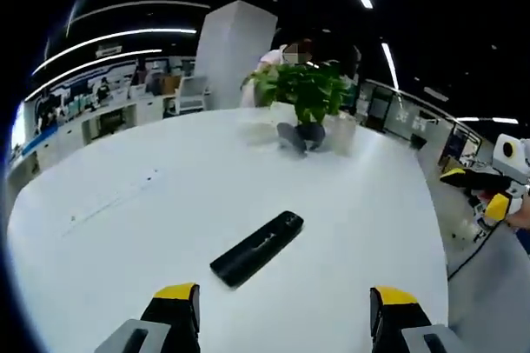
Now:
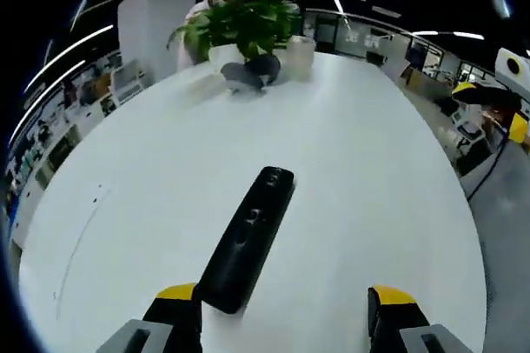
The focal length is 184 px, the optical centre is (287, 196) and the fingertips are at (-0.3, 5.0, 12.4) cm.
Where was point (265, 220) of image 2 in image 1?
[274, 242]
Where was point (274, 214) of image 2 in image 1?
[280, 241]
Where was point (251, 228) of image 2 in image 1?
[264, 242]
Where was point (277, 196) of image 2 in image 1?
[288, 231]
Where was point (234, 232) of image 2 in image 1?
[251, 240]
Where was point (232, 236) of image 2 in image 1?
[249, 241]
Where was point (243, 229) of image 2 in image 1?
[258, 241]
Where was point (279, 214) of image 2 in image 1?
[283, 243]
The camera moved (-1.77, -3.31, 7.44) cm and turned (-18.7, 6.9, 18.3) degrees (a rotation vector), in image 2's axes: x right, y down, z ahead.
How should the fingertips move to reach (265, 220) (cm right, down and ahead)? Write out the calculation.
In image 1: (274, 242)
Lens distortion: small
Corrected for the turn = (274, 242) rotated by (18.7, -6.9, -18.3) degrees = (258, 187)
Disparity in y = 187 - 220 = -33 px
Pixels from centre = 187 - 196 = -9 px
Depth = (focal length * move down - pixels from centre * move ahead) / disparity = (184 * (-3.31) - (-9) * 7.44) / (-33) = (-609.04 - (-66.96)) / (-33) = -542.08 / (-33) = 16.4 cm
Right of the camera = (x - centre x) * depth / focal length = (265 - 287) * 16.4 / 184 = -2.0 cm
Down from the camera = (y - centre y) * depth / focal length = (220 - 196) * 16.4 / 184 = 2.1 cm
Offset = (right, down, depth) - fingertips = (-2.0, 2.1, 16.4) - (-0.3, 5.0, 12.4) = (-1.7, -2.9, 4.0) cm
Would closing now pinch that exact spot? no
